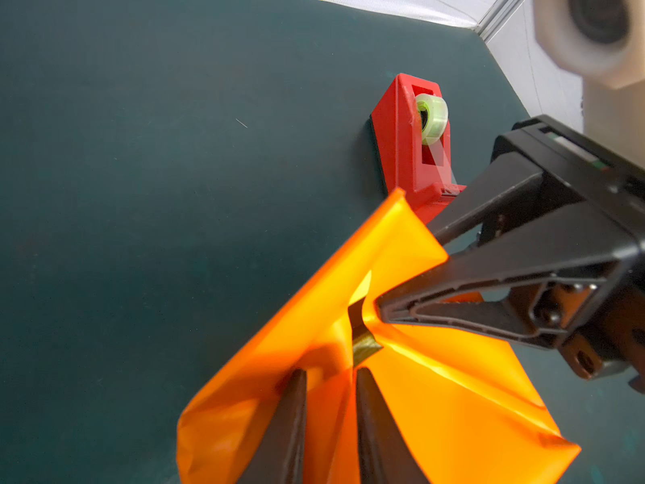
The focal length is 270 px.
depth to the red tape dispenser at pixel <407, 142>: 281 mm
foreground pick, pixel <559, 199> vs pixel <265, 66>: Pixel <559, 199>
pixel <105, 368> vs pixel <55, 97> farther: Pixel <55, 97>
